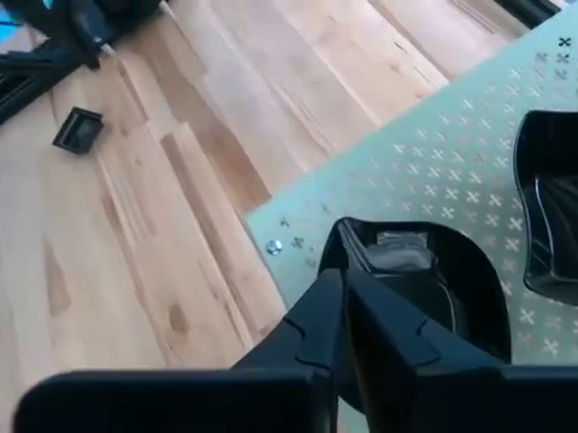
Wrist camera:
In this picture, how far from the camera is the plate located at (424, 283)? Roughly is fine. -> 17 cm.
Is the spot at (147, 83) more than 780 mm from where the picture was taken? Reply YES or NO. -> NO.
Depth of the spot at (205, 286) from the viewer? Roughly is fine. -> 41 cm.
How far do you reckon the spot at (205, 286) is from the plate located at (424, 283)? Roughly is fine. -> 29 cm.
